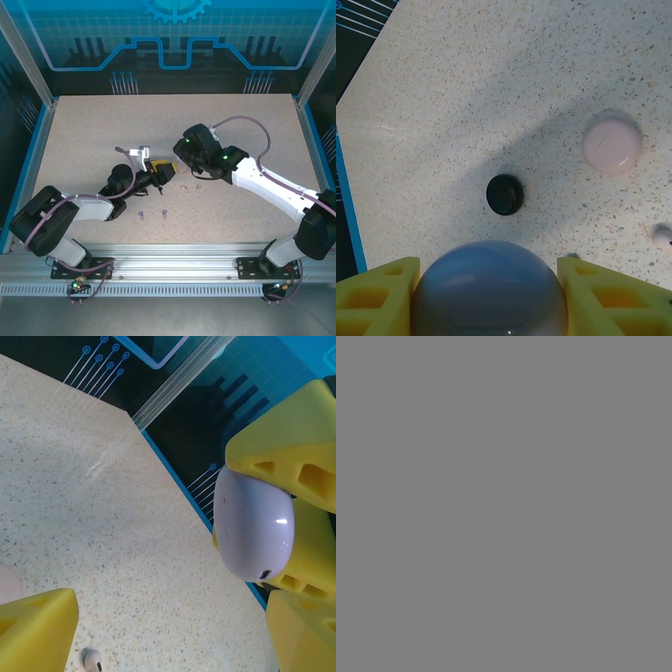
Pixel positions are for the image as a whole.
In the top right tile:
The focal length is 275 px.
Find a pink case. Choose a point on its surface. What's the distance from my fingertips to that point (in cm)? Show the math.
Where the fingertips would meet: at (490, 272), depth ≈ 9.3 cm
Pink case: at (612, 146), depth ≈ 23.4 cm
Ahead = object depth - fingertip depth = 23.4 - 9.3 = 14.1 cm
Right of the fingertips ≈ 10.7 cm
Down from the fingertips ≈ -5.6 cm
Straight-line distance = √(ahead² + right² + down²) = √(14.1² + 10.7² + (-5.6)²) = 18.6 cm
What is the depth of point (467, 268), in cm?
7.7
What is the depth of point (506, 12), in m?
0.329
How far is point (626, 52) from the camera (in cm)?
24.2
